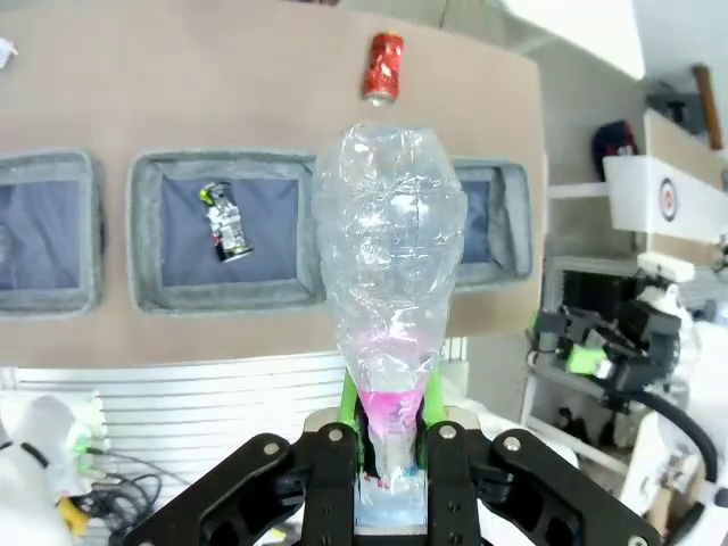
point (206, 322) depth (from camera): 595 millimeters
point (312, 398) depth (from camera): 826 millimeters
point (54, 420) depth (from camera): 569 millimeters
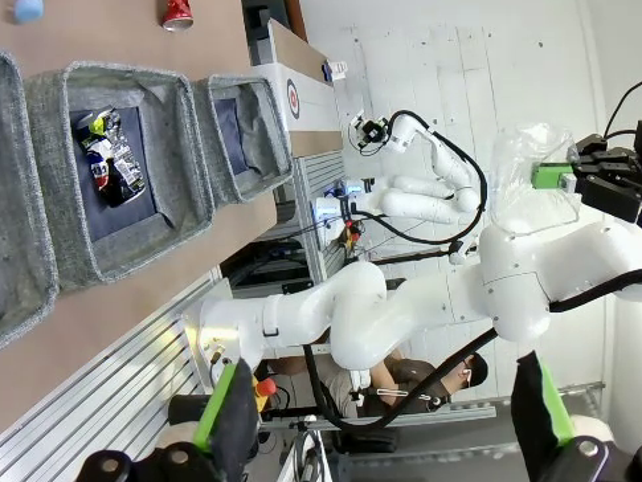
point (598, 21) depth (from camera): 2816 millimeters
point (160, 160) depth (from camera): 662 millimeters
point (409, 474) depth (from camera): 3445 millimeters
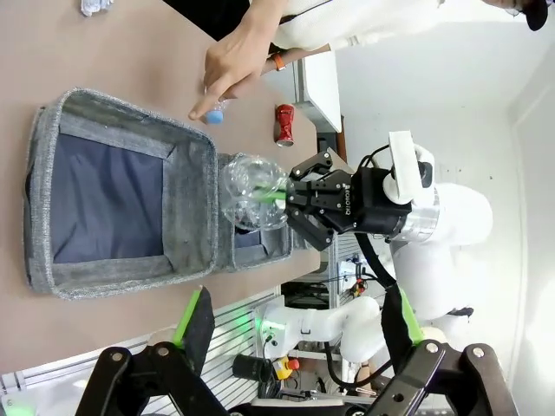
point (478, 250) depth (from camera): 3154 millimeters
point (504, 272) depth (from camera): 2970 millimeters
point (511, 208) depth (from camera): 3003 millimeters
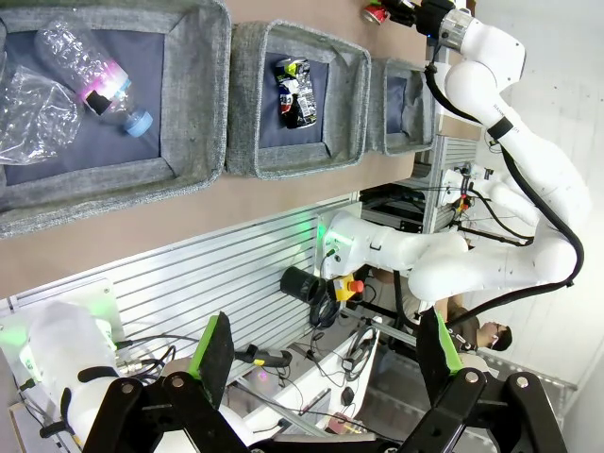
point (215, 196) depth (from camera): 500 millimeters
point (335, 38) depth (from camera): 481 millimeters
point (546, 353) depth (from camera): 2951 millimeters
